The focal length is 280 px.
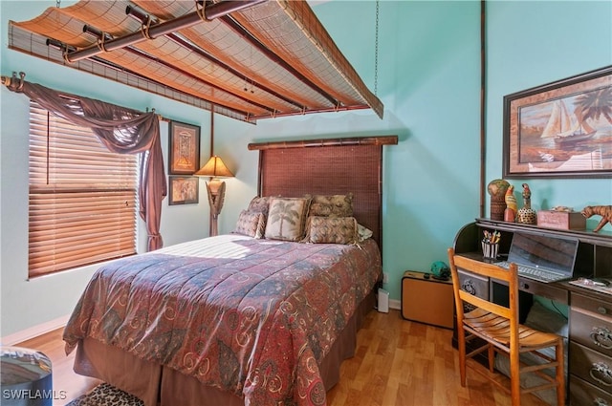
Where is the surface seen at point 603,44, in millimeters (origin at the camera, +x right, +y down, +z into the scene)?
(2038, -1086, 1919)

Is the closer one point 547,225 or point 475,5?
point 547,225

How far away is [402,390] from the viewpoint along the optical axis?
6.21 ft

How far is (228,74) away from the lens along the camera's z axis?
2283 millimetres

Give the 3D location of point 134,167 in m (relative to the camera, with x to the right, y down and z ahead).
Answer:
(-2.08, -0.43, 3.40)

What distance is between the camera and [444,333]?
8.74ft

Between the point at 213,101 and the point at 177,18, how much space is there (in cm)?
153

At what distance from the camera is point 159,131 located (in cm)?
346

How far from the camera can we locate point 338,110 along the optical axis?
304 cm

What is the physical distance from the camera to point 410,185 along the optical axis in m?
3.18

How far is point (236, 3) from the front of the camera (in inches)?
48.9

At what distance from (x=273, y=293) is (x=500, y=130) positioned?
255cm

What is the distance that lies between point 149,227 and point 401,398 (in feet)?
10.2

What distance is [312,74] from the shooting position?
224 cm

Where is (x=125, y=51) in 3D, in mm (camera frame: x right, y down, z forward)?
(-1191, -1005, 1854)

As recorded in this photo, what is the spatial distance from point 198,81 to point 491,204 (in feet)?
9.12

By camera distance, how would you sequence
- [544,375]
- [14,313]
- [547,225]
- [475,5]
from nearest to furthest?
[544,375]
[547,225]
[14,313]
[475,5]

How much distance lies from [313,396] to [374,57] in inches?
137

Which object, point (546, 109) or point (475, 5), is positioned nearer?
point (546, 109)

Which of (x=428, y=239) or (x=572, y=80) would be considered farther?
(x=428, y=239)

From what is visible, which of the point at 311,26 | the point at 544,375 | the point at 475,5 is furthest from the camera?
the point at 475,5

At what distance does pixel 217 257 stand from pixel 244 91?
1.55 metres

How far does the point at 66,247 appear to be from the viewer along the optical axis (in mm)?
2779
